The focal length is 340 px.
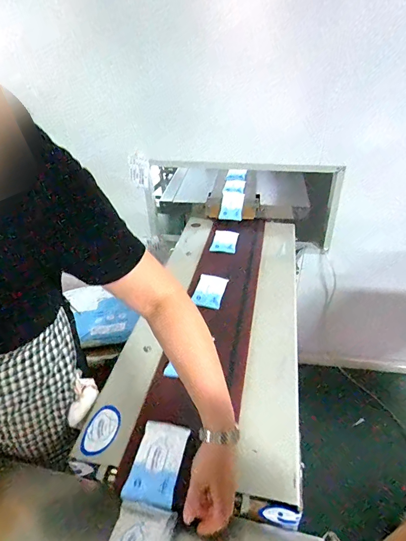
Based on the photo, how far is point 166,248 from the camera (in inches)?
69.37

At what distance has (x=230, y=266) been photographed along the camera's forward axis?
1.298 m

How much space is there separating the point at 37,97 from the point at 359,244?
1520 mm

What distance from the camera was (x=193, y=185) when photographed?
159.4cm

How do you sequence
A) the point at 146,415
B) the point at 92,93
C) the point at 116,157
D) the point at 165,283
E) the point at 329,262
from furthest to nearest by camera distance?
the point at 329,262, the point at 116,157, the point at 92,93, the point at 146,415, the point at 165,283

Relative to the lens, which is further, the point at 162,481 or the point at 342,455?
the point at 342,455

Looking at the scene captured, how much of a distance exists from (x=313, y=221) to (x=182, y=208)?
25.46 inches

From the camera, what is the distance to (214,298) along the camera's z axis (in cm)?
104.0

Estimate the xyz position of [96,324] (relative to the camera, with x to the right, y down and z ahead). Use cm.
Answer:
(-40.9, 20.7, 132.2)

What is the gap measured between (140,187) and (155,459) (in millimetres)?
1234

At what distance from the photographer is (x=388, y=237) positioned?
1357 mm

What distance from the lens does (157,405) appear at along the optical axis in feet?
2.357

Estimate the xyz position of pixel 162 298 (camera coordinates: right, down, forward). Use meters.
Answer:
(-0.066, 0.045, 0.557)

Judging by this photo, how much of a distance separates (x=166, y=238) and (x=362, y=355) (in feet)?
4.962

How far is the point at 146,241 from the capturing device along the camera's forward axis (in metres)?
1.745

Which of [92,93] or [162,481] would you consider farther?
[92,93]

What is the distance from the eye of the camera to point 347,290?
6.170 ft

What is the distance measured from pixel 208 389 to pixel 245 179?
4.721 ft

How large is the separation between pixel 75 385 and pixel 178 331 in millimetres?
326

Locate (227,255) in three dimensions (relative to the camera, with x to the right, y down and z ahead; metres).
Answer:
(0.095, -0.058, 1.324)

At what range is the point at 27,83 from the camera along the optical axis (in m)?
1.447

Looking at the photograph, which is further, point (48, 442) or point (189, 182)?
point (189, 182)

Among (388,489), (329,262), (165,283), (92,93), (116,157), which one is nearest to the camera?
(165,283)
